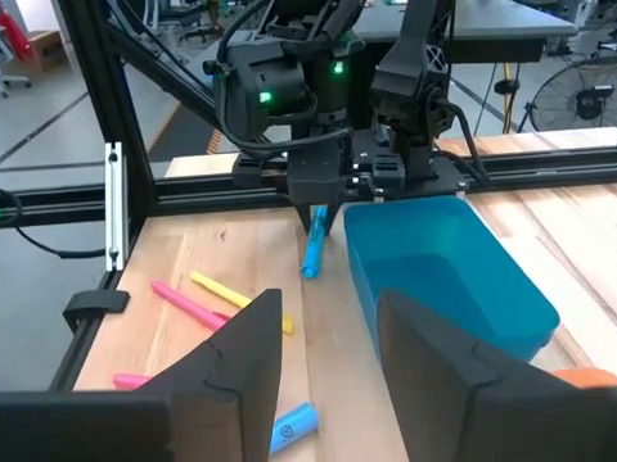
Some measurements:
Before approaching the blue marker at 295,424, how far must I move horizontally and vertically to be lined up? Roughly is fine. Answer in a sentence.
To center the blue marker at 295,424 on the tool axis, the gripper moves 1 cm to the left and 17 cm down.
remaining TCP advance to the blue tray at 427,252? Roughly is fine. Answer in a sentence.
For the fingertips to be even with the blue tray at 427,252, the arm must advance 33 cm.
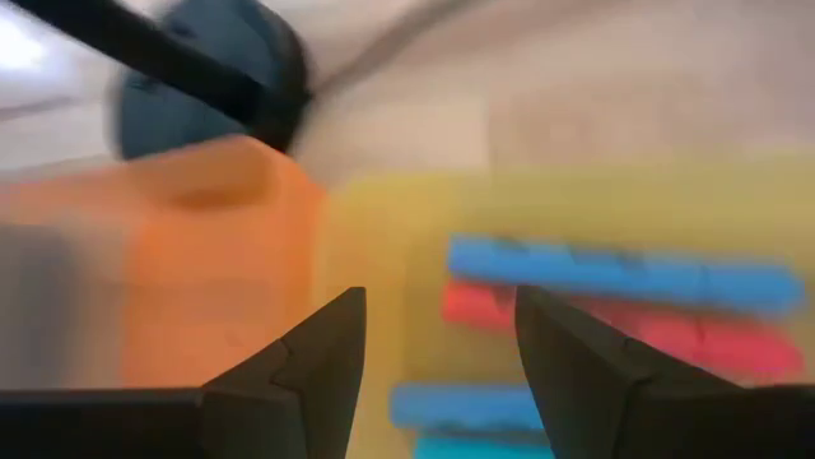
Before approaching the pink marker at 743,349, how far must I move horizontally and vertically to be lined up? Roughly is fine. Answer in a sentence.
To center the pink marker at 743,349 on the tool axis, the gripper moves 11 cm to the right and 3 cm down.
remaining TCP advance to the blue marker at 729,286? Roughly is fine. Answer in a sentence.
For the fingertips to be even with the blue marker at 729,286, the arm must advance 3 cm.
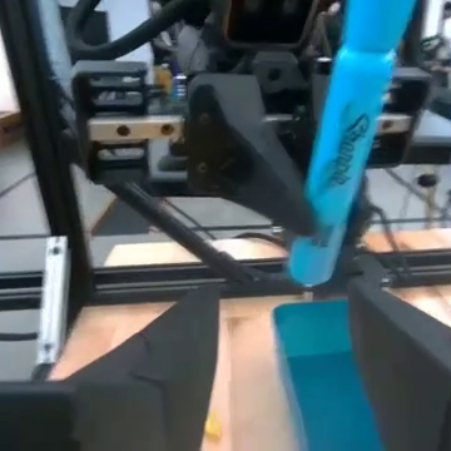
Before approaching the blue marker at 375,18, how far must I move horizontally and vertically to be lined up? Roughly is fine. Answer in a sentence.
To center the blue marker at 375,18 on the tool axis, the gripper moves 2 cm to the right and 7 cm up.
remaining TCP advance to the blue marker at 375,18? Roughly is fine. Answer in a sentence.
For the fingertips to be even with the blue marker at 375,18, the arm must advance 2 cm.
